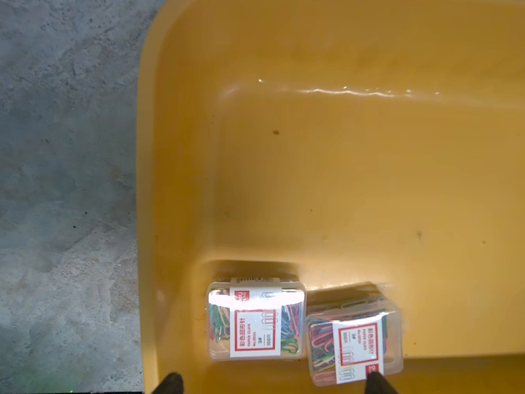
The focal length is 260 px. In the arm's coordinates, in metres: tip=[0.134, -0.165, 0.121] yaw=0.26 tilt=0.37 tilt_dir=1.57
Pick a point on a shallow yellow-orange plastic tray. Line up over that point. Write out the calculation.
Shallow yellow-orange plastic tray: at (431, 175)
Going straight down, the gripper lands at: (260, 295)
Offset right in the picture ~ 0.134 m
Offset up in the picture ~ 0.078 m
Picture right, in the arm's axes = (cos(yaw), sin(yaw)) = (cos(0.26), sin(0.26)) = (0.966, 0.257)
Picture up, in the arm's axes = (-sin(yaw), cos(yaw)) = (-0.257, 0.966)
Move = offset right * picture right + offset up * picture up = 0.134 * (0.966, 0.257) + 0.078 * (-0.257, 0.966) = (0.109, 0.110) m
New position = tip + move = (0.134, -0.165) + (0.109, 0.110) = (0.243, -0.055) m
Length of the move = sqrt(0.109**2 + 0.110**2) = 0.155 m
Lined up to begin with (within 0.02 m)? 0.155 >= 0.02, so no
